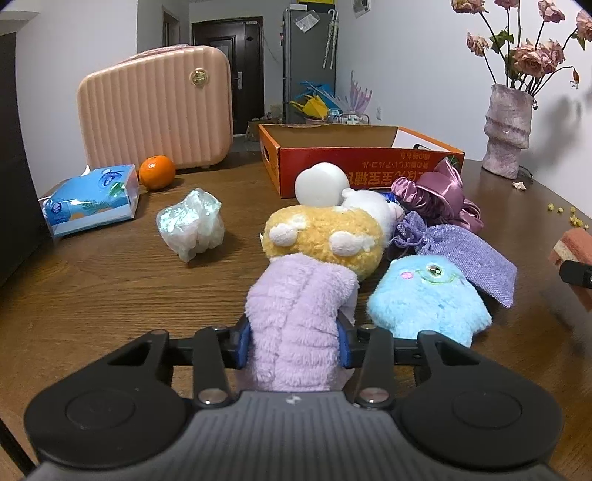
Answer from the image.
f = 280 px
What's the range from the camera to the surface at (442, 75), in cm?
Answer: Approximately 96.9 cm.
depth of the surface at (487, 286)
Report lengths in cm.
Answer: Maybe 17.4 cm.
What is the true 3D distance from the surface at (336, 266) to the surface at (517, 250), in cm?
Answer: Close to 28.9 cm.
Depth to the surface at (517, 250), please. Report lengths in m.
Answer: About 0.272 m.
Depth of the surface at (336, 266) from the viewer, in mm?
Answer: 154 mm or so.
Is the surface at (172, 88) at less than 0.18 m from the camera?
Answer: No.
